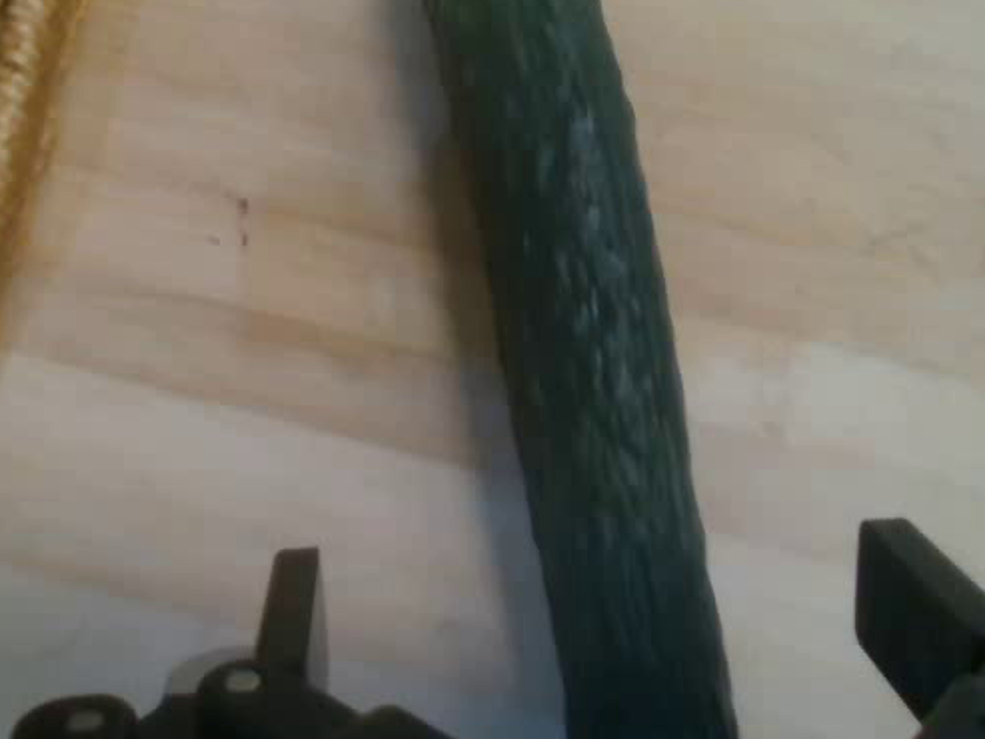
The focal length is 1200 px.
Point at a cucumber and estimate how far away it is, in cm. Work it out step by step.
Position in the image: (544, 118)
Edge pixels: (498, 339), (668, 306)
Apparent size = sqrt((668 - 498)^2 + (339 - 306)^2) = 173 px
Actual size: about 3.5 cm
Depth = focal length * actual size / apparent size = 1200 * 3.5 / 173 = 24.3 cm
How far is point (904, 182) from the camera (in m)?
0.284
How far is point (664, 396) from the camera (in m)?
0.241
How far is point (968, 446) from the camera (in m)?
0.274
